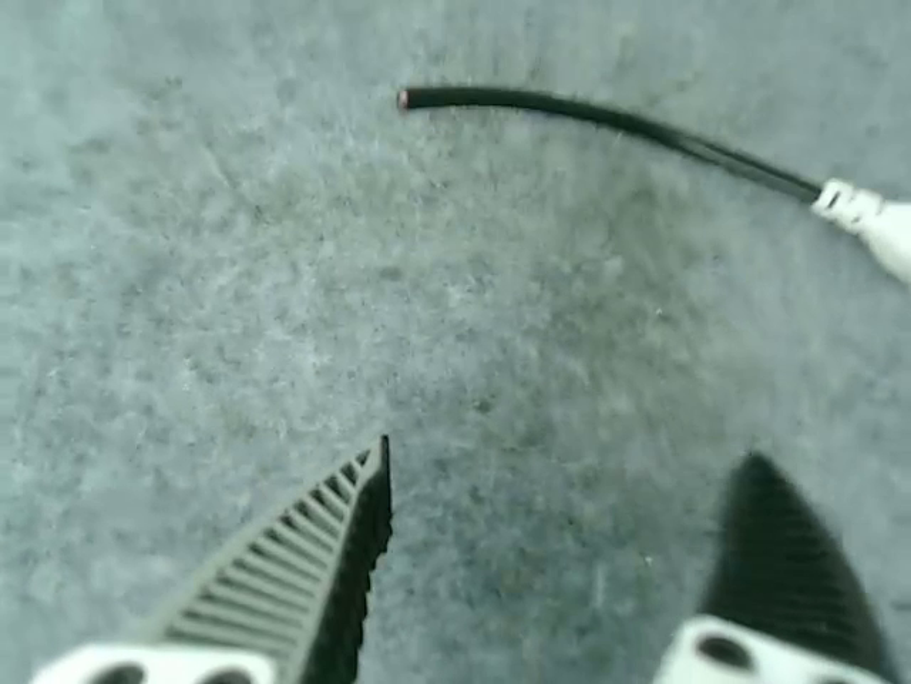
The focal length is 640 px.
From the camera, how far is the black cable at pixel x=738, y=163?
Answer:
17.7 centimetres
